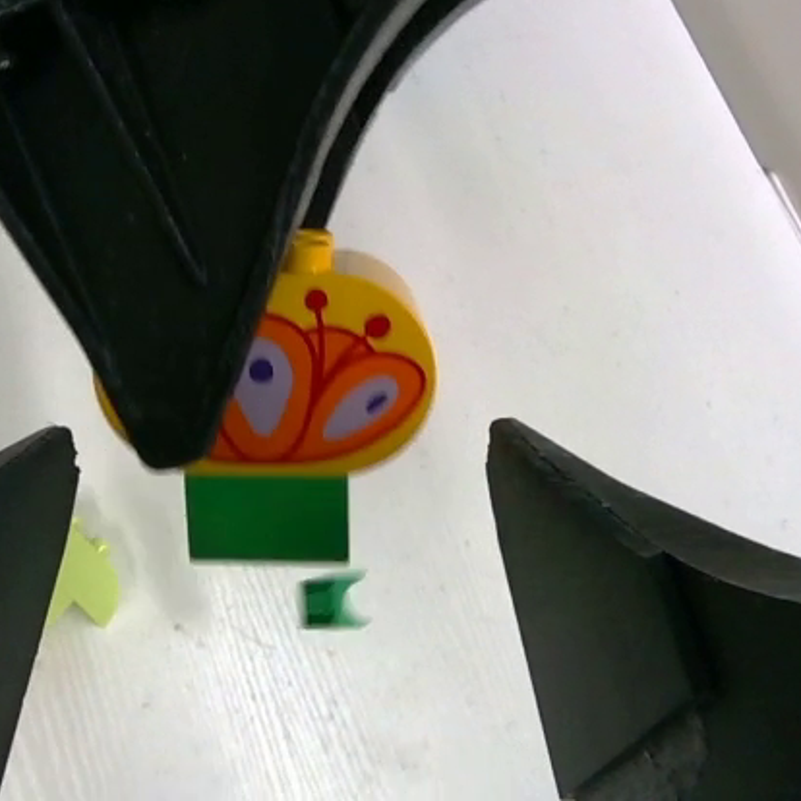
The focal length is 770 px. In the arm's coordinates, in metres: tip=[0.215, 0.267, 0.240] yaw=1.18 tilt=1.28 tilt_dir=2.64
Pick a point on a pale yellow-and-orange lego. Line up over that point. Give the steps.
Pale yellow-and-orange lego: at (335, 384)
Where the gripper would land: (280, 440)
Offset right in the image ≈ 0.004 m
Offset up in the image ≈ 0.006 m
Image right, in the arm's axes = (cos(yaw), sin(yaw)) = (cos(1.18), sin(1.18)) = (0.381, 0.925)
Image up, in the arm's axes = (-sin(yaw), cos(yaw)) = (-0.925, 0.381)
Move = offset right · image right + offset up · image up = 0.004 · (0.381, 0.925) + 0.006 · (-0.925, 0.381) = (-0.004, 0.006) m
New position = tip + move = (0.215, 0.267) + (-0.004, 0.006) = (0.211, 0.273) m
Distance to move = √((-0.004)² + 0.006²) = 0.007 m
Lined up before moving (within 0.02 m)? 0.007 < 0.02, so yes
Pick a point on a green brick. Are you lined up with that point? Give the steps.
Green brick: at (258, 519)
Where the gripper would land: (280, 440)
Offset right in the image ≈ -0.004 m
Offset up in the image ≈ -0.016 m
Image right, in the arm's axes = (cos(yaw), sin(yaw)) = (cos(1.18), sin(1.18)) = (0.381, 0.925)
Image up, in the arm's axes = (-sin(yaw), cos(yaw)) = (-0.925, 0.381)
Move = offset right · image right + offset up · image up = -0.004 · (0.381, 0.925) + (-0.016) · (-0.925, 0.381) = (0.013, -0.010) m
New position = tip + move = (0.215, 0.267) + (0.013, -0.010) = (0.228, 0.257) m
Distance to move = √(0.013² + (-0.010)²) = 0.016 m
Lined up (within 0.02 m)? 0.016 < 0.02, so yes
